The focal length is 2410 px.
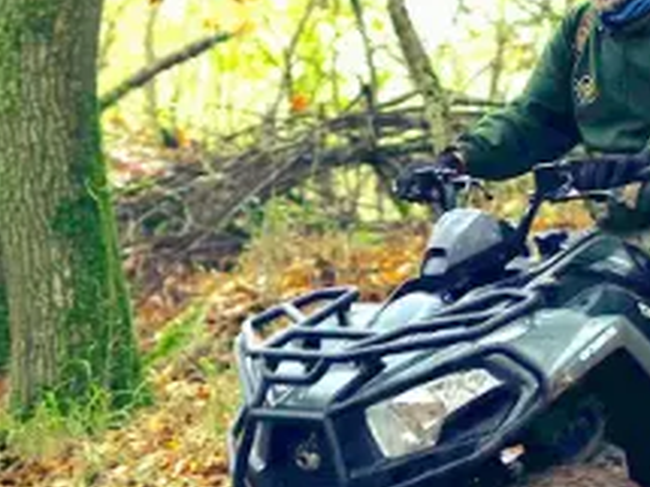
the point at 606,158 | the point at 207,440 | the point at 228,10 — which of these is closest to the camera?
the point at 606,158

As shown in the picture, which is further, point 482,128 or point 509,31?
point 509,31

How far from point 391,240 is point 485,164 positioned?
5.65 m

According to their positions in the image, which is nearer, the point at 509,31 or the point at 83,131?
the point at 83,131

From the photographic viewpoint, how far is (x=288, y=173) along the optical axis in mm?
13359

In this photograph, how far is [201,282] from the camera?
507 inches

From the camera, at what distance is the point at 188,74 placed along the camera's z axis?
855 inches

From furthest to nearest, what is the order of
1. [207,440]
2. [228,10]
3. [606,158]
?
[228,10] → [207,440] → [606,158]

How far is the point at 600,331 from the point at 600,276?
1.12 ft

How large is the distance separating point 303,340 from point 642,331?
92cm

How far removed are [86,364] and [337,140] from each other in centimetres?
326

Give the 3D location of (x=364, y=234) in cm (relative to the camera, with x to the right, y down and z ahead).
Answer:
(21, -5, 1307)

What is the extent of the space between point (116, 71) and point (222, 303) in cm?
1388

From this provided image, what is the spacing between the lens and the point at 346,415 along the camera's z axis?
6197 millimetres

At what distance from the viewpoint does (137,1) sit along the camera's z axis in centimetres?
2060

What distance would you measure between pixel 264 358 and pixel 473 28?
10674mm

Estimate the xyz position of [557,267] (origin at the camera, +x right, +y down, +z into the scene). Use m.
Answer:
(0.63, 0.07, 6.57)

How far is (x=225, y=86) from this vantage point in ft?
70.3

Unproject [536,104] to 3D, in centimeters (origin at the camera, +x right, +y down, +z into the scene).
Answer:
(65, -43, 740)

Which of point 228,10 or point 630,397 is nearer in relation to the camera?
point 630,397

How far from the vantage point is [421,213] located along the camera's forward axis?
548 inches

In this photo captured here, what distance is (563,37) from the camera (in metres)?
7.29

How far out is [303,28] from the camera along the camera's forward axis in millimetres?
16589
